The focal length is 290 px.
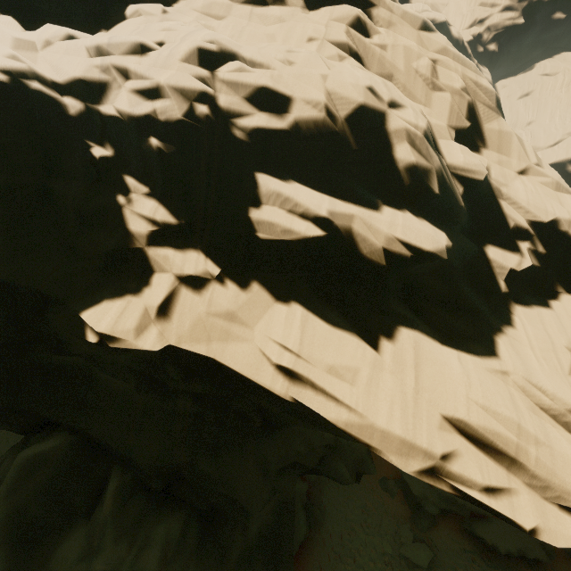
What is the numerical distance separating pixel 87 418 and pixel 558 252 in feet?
59.1

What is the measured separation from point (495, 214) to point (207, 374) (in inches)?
437

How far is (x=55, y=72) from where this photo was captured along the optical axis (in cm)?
814

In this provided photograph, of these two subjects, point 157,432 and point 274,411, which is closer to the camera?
point 274,411

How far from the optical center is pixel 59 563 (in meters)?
8.22

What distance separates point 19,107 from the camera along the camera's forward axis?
7234 millimetres

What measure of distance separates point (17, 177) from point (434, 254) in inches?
462

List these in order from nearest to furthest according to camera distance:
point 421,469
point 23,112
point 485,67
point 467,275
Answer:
point 421,469, point 23,112, point 467,275, point 485,67

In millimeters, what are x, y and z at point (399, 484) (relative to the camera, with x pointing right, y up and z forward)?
(8056, -14122, 20219)

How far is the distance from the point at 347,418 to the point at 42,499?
381 inches

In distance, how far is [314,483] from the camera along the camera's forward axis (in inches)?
771

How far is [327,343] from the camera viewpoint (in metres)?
7.57

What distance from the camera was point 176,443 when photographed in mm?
10141

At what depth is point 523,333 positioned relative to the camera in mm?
9148

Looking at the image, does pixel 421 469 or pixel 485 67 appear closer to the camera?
pixel 421 469

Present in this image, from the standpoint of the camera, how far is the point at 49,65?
8.28 meters

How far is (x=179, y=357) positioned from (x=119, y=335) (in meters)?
1.66

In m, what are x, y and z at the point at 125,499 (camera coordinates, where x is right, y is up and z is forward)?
(-5.37, -7.17, 9.58)

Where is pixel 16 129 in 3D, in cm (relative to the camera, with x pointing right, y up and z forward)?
(-705, 408, 748)

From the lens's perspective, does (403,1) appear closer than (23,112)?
No

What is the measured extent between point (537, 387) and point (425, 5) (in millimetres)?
61952

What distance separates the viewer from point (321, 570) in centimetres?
1534

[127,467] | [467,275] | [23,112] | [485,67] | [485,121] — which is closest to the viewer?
[23,112]
